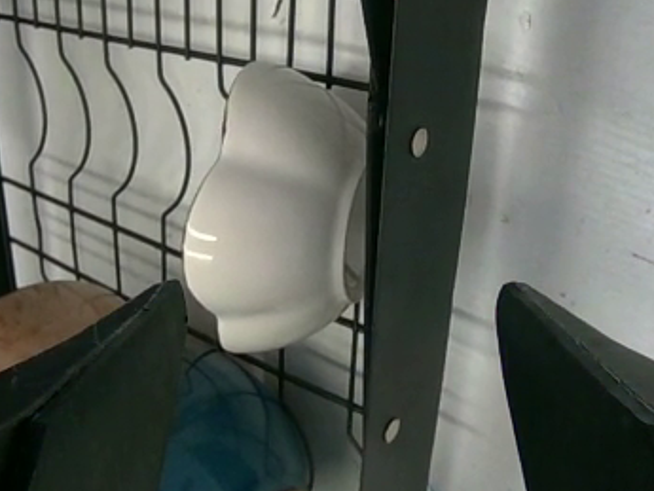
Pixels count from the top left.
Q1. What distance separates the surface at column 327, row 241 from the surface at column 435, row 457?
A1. 0.130 meters.

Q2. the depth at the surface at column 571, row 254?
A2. 0.246 meters.

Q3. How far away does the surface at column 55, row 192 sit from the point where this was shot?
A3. 0.416 meters.

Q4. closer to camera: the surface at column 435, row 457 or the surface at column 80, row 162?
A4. The surface at column 435, row 457.

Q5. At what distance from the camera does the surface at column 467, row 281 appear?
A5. 0.274 meters.

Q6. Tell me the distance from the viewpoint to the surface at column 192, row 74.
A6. 0.323 meters.

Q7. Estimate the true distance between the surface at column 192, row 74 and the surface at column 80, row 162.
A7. 0.107 meters.

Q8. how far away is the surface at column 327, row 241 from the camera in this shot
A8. 0.227 meters.

